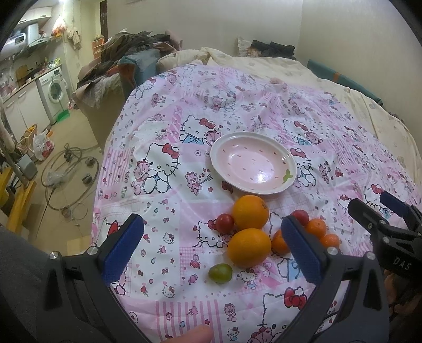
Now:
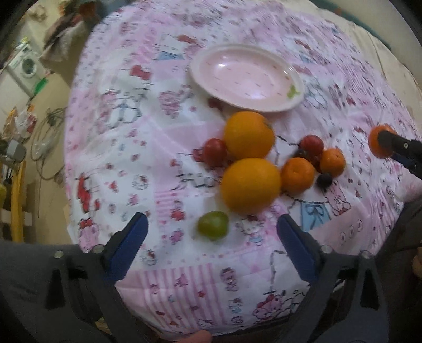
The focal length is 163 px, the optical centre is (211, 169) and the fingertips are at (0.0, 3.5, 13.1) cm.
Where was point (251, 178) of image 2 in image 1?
[250, 241]
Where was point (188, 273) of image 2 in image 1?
[198, 306]
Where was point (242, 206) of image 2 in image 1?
[242, 260]
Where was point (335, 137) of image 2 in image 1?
[320, 208]
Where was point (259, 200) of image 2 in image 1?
[255, 256]
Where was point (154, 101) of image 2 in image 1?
[181, 179]
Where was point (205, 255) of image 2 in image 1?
[213, 294]
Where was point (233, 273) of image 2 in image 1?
[233, 307]
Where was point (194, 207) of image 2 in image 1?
[207, 260]
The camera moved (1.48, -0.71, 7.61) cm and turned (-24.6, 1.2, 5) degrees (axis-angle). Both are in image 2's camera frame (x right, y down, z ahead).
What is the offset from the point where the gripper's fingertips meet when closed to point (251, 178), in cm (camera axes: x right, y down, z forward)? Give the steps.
Same point in image 1: (250, 241)
Lens distortion: too large to triangulate
Depth by eye ≈ 14.2 cm
Right of the camera = (x − centre x) × depth / focal length = (251 − 211) × 14.2 / 163 = 3.5 cm
Down from the camera = (y − centre y) × depth / focal length = (178 − 169) × 14.2 / 163 = 0.8 cm
From the fingertips = (right, down, depth) − fingertips = (3.5, 0.8, 14.2) − (0.0, 3.5, 13.1) = (3.5, -2.7, 1.1) cm
Between the fingers? no
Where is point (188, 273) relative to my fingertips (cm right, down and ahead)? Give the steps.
Same point in image 1: (198, 306)
Lens distortion: too large to triangulate
Depth by eye ≈ 13.9 cm
Right of the camera ≈ -2.4 cm
Down from the camera ≈ 10.5 cm
From the fingertips = (right, down, depth) − fingertips = (-2.4, 10.5, 13.9) − (0.0, 3.5, 13.1) = (-2.4, 7.0, 0.8) cm
Between the fingers? no
